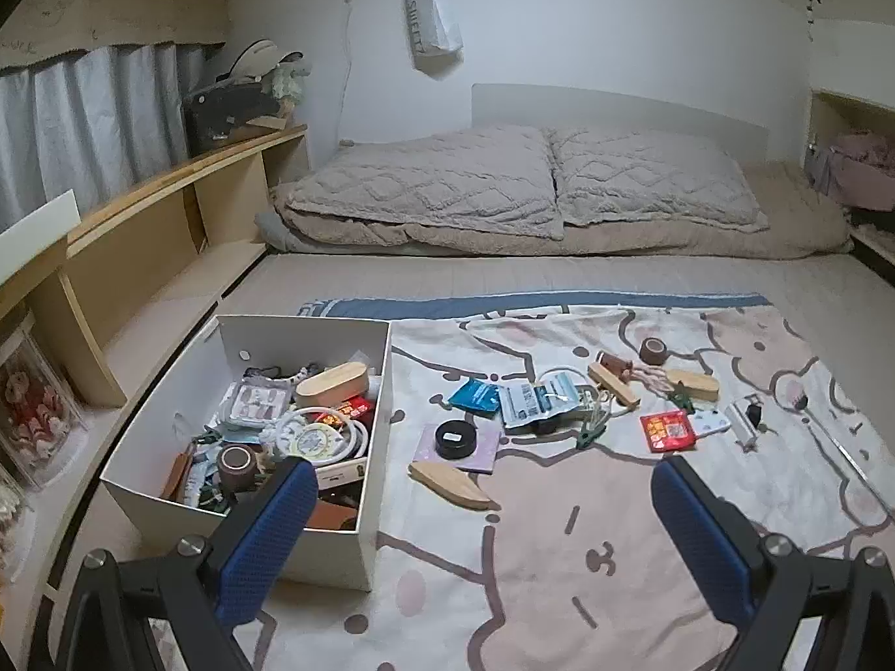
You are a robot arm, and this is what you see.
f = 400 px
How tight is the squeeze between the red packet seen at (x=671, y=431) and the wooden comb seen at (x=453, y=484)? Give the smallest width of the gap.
approximately 21.4 centimeters
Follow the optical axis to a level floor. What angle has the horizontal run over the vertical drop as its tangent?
approximately 57°
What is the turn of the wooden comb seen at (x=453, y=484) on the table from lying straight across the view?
approximately 40°
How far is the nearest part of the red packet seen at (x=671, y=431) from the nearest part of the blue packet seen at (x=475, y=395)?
approximately 19.0 centimeters
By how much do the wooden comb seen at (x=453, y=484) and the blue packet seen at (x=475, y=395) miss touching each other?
approximately 9.7 centimeters
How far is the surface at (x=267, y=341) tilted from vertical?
approximately 3°
